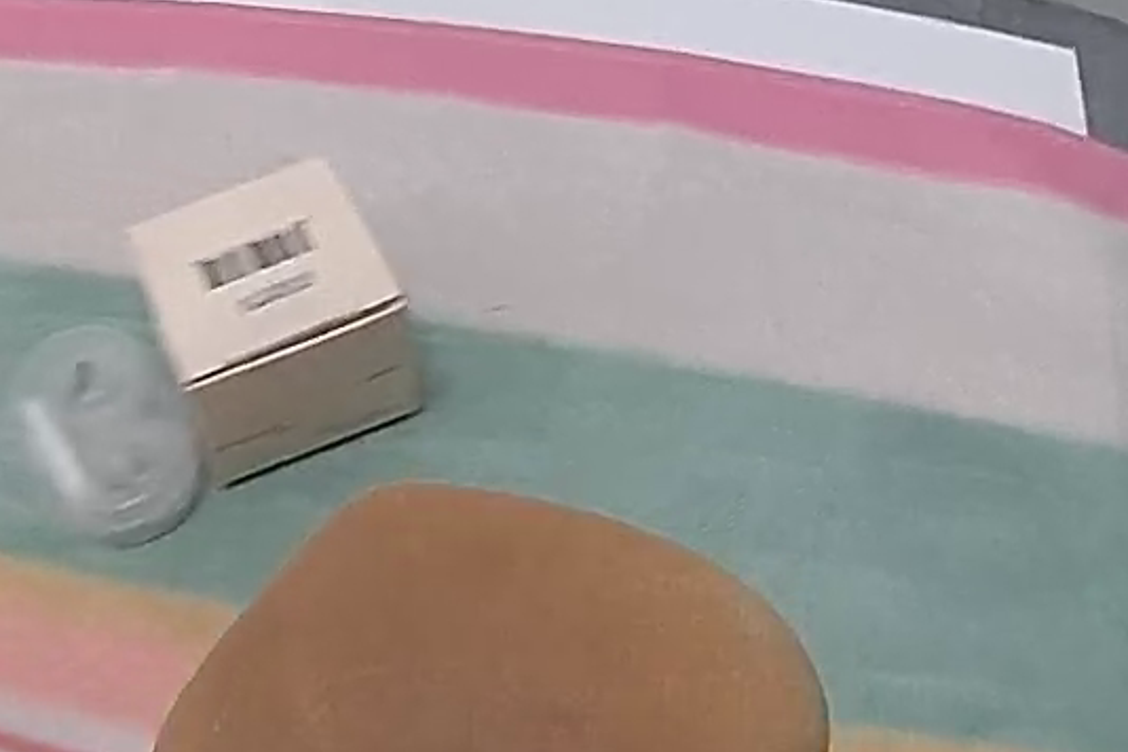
Which image half, right or left, should the arm drop a lid in so it shares a side with the cardboard box at column 265, row 282?
left
After a vertical flip (top swapped with bottom), which half of the image would the cardboard box at column 265, row 282 be in, left or right?
left
